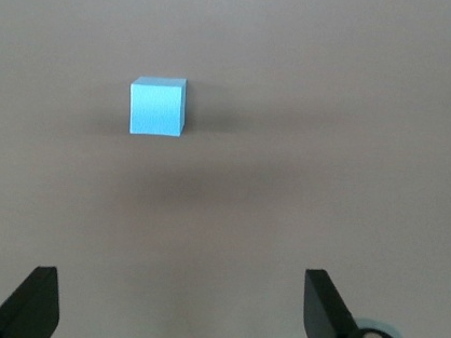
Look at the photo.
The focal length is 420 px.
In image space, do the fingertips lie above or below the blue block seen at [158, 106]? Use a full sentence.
The fingertips appear below the blue block seen at [158, 106] in the photo.
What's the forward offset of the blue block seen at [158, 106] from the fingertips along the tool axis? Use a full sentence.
The approach-axis offset between the TCP and the blue block seen at [158, 106] is 0.315 m.
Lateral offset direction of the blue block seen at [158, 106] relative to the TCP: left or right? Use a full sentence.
With the gripper as reference, the blue block seen at [158, 106] sits to the left.
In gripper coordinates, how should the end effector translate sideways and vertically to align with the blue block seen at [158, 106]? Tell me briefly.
Go 0.048 m left and 0.049 m up.
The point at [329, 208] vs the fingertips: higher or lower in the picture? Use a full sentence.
The point at [329, 208] is higher in the picture.
